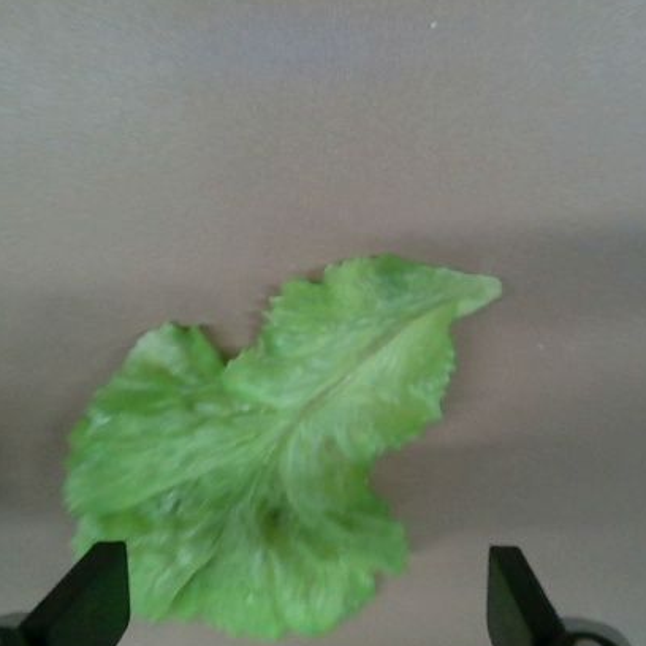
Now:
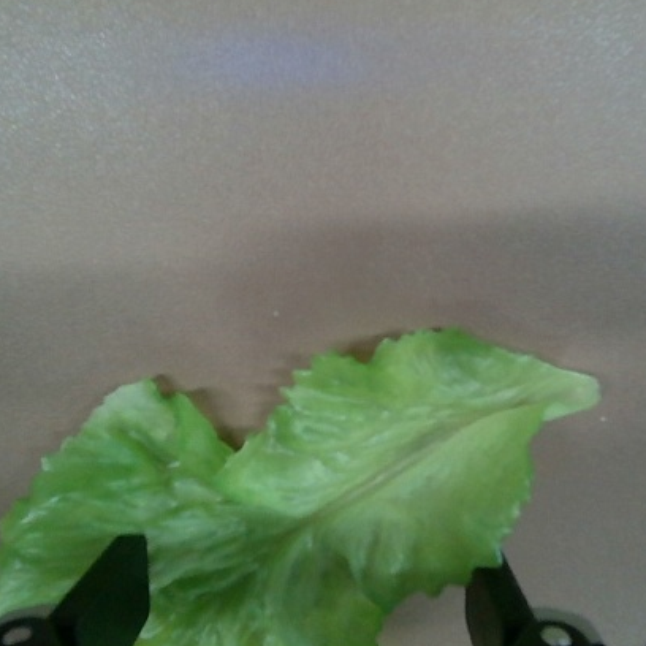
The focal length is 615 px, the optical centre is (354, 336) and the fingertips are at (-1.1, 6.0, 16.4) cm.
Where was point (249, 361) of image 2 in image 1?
[241, 296]
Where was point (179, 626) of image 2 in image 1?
[210, 509]
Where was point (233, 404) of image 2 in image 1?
[231, 330]
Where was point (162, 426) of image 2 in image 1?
[178, 364]
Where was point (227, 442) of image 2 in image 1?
[229, 358]
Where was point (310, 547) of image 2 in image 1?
[303, 434]
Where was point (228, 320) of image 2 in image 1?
[225, 267]
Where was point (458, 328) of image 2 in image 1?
[389, 254]
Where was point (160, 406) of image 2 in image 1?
[176, 347]
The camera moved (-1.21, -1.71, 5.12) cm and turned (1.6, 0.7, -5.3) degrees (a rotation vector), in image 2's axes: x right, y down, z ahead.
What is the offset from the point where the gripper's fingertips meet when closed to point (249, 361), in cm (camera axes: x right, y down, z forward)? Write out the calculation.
In image 1: (241, 296)
Lens distortion: small
Corrected for the turn = (241, 296) rotated by (-1.6, -0.7, 5.3) degrees = (237, 303)
Parallax in y = 303 - 361 = -58 px
Pixels from centre = 303 - 336 = -33 px
Depth = (focal length * move down - pixels from centre * move ahead) / parallax = (615 * (-1.71) - (-33) * 5.12) / (-58) = (-1051.65 - (-168.96)) / (-58) = -882.69 / (-58) = 15.2 cm
Right of the camera = (x - centre x) * depth / focal length = (249 - 354) * 15.2 / 615 = -2.6 cm
Down from the camera = (y - centre y) * depth / focal length = (361 - 336) * 15.2 / 615 = 0.6 cm
From the fingertips = (right, down, depth) - fingertips = (-2.6, 0.6, 15.2) - (-1.1, 6.0, 16.4) = (-1.5, -5.4, -1.2) cm
Is that point where the fingertips would close? no
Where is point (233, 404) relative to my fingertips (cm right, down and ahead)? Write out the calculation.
In image 1: (231, 330)
Lens distortion: small
Corrected for the turn = (231, 330) rotated by (-1.6, -0.7, 5.3) degrees = (223, 335)
Parallax in y = 335 - 404 = -69 px
Pixels from centre = 335 - 336 = -1 px
Depth = (focal length * move down - pixels from centre * move ahead) / parallax = (615 * (-1.71) - (-1) * 5.12) / (-69) = (-1051.65 - (-5.12)) / (-69) = -1046.53 / (-69) = 15.2 cm
Right of the camera = (x - centre x) * depth / focal length = (233 - 354) * 15.2 / 615 = -3.0 cm
Down from the camera = (y - centre y) * depth / focal length = (404 - 336) * 15.2 / 615 = 1.7 cm
From the fingertips = (right, down, depth) - fingertips = (-3.0, 1.7, 15.2) - (-1.1, 6.0, 16.4) = (-1.9, -4.3, -1.2) cm
Is that point where the fingertips would close? no
